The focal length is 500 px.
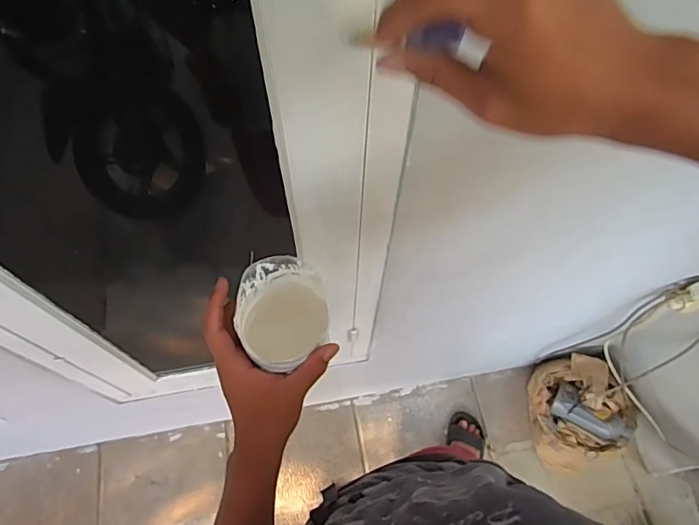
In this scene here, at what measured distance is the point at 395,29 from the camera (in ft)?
0.788

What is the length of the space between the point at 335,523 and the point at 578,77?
406mm

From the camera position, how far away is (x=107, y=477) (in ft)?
5.214

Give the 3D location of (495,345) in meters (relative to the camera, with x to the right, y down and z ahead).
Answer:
(0.489, 0.278, 1.667)

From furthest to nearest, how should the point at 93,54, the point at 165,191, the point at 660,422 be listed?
the point at 165,191, the point at 93,54, the point at 660,422

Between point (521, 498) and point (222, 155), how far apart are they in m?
1.955

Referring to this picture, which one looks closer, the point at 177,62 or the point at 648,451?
the point at 648,451

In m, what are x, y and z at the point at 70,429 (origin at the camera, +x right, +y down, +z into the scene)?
(-0.899, 0.538, 1.604)

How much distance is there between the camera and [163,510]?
1.517 m

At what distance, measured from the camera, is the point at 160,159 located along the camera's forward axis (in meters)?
1.950

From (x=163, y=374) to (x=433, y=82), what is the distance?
1075 millimetres

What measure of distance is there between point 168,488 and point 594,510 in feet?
4.319

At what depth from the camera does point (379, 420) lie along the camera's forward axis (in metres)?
1.646

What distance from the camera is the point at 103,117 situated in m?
1.739

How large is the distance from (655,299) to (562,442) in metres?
0.532

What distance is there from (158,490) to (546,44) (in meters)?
1.737

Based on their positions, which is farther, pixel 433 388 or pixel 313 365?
pixel 433 388

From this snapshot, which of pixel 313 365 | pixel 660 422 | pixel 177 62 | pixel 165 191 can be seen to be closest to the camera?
pixel 313 365

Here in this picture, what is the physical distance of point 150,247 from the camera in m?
2.025

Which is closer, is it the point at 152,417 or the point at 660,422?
the point at 660,422

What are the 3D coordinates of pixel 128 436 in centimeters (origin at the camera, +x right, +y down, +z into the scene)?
(-73.1, 57.6, 164.8)

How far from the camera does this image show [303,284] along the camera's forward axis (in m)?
0.473

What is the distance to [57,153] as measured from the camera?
1.635 m
